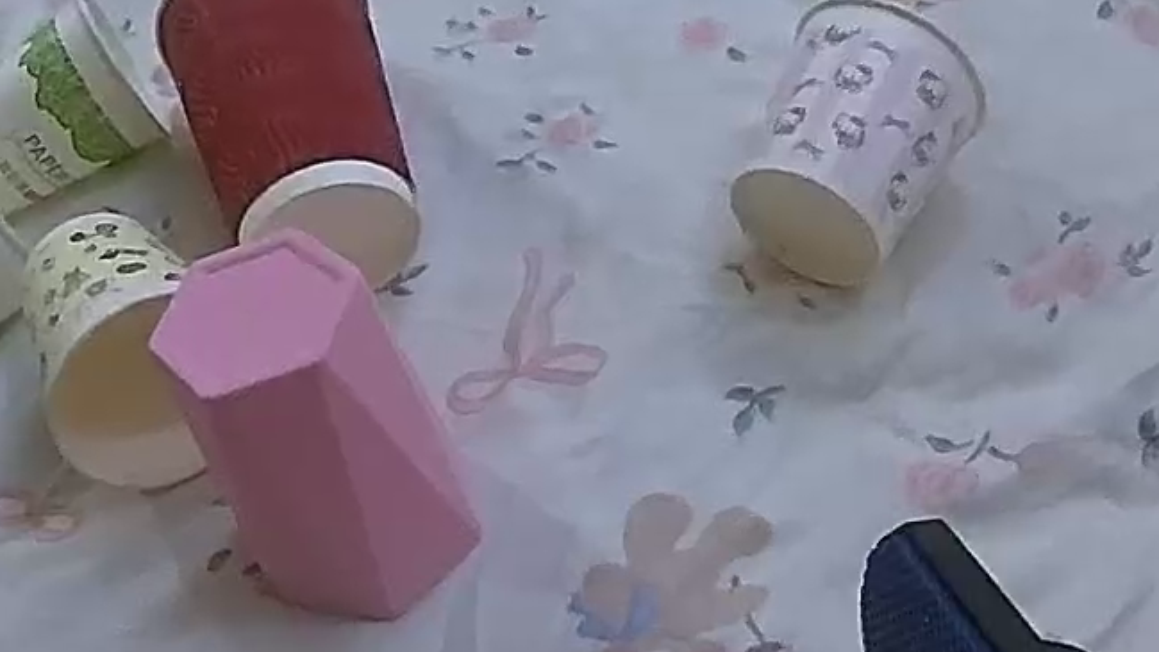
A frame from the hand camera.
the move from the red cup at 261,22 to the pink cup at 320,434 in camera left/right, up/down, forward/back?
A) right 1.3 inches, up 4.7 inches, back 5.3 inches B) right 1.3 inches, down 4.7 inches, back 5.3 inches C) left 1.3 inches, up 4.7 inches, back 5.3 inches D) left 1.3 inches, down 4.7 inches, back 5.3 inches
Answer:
B
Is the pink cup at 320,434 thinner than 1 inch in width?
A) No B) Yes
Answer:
A
